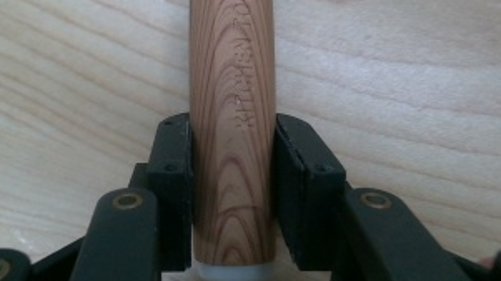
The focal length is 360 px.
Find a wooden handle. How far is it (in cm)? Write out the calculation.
Position in the image: (232, 47)
Edges: (190, 99), (273, 99)
Size in the image = 273 − 190 = 83 px
True size ≈ 2.1 cm
Distance from the camera = focal length × true size ÷ size in the image = 360 × 2.1 ÷ 83 = 9.1 cm
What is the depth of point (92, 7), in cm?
11.8
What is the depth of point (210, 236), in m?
0.09
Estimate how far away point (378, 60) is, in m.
0.11
